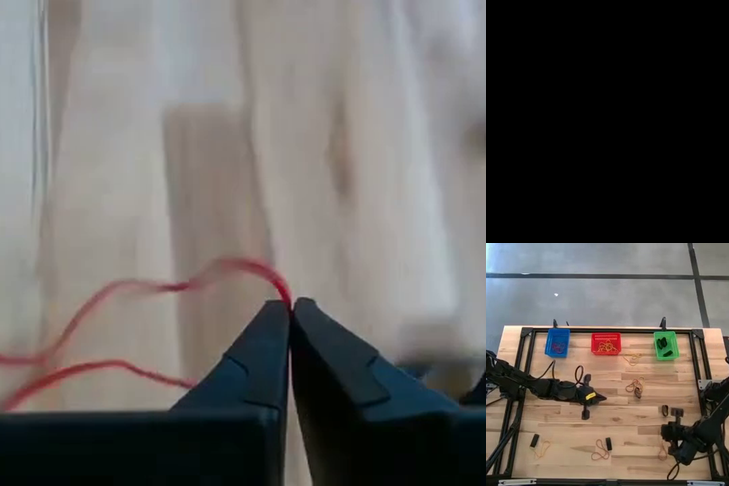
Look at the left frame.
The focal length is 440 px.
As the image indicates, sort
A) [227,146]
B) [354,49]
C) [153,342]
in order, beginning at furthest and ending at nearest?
[354,49]
[227,146]
[153,342]

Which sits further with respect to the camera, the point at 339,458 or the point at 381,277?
the point at 381,277

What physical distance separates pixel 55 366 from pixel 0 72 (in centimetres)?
11.7

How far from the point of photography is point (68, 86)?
0.588 feet

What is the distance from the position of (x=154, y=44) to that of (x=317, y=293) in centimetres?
12.9

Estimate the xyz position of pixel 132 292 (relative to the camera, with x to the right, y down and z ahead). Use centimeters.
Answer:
(-4.3, 1.9, 17.2)

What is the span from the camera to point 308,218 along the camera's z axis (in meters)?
0.195

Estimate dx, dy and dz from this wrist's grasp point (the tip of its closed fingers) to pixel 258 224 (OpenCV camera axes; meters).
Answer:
(-0.006, -0.026, 0.080)

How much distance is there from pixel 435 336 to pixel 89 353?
5.90 inches

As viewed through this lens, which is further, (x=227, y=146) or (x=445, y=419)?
(x=227, y=146)

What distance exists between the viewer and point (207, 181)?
18.6 centimetres

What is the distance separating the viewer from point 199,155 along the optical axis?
187 mm

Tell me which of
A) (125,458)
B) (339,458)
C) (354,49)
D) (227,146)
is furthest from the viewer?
(354,49)

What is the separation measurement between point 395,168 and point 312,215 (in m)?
0.050

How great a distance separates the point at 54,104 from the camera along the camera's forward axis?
0.177 meters

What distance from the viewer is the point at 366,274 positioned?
197mm

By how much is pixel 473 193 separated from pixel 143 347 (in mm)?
174

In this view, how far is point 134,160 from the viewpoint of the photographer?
0.181 meters

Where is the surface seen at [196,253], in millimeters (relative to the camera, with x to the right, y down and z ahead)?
(-19, 4, 180)

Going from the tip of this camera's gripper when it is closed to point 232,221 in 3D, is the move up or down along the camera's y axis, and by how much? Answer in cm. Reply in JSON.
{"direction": "up", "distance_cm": 2.8}

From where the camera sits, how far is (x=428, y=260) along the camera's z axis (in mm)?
205

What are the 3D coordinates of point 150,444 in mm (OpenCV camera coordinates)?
(-7, 16, 35)

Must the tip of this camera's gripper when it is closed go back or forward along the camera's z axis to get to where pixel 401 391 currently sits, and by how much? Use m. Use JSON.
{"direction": "back", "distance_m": 0.047}

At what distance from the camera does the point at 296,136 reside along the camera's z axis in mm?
200

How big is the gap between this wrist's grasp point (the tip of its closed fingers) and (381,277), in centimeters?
10.2

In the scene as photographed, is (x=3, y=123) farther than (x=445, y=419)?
Yes

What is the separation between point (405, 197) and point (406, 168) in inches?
0.60
